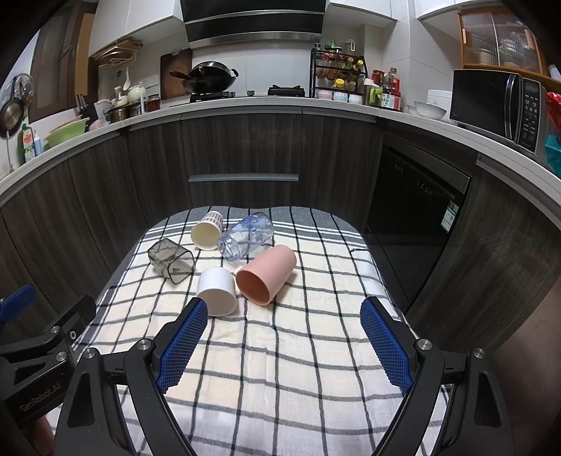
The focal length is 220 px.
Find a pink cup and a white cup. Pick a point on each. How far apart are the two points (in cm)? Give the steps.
Pink cup: at (263, 276), depth ≈ 33.9 cm
White cup: at (217, 287), depth ≈ 31.7 cm
Difference across the image ≈ 7.2 cm
Depth difference = 33.9 - 31.7 = 2.2 cm
Distance = √(difference across the image² + depth difference²) = √(7.2² + 2.2²) = 7.5 cm
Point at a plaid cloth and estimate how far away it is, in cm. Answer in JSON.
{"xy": [289, 376], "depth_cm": 26.6}
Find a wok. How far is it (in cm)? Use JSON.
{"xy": [211, 76], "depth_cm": 88.2}
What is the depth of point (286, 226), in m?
0.580
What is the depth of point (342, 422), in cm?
20.1
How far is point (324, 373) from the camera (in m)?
0.269
